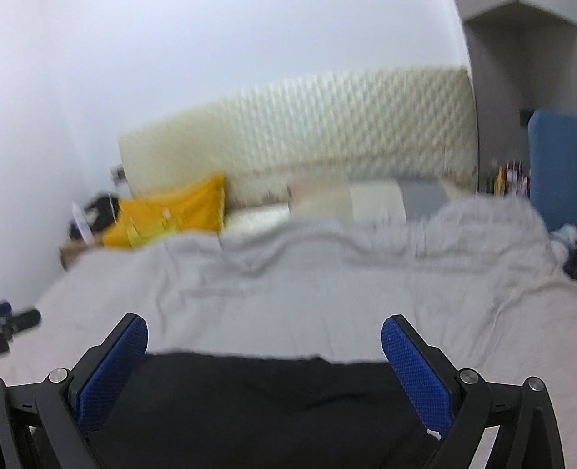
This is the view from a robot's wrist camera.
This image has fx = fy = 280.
Q: Camera distance of pixel (233, 44)?
A: 1037 millimetres.
Q: Does pixel (397, 167) appear closer to the camera than pixel (81, 116) in this picture? True or false?
A: True.
Q: Along the viewing direction, how far away is pixel (71, 229)?
A: 1309 millimetres.
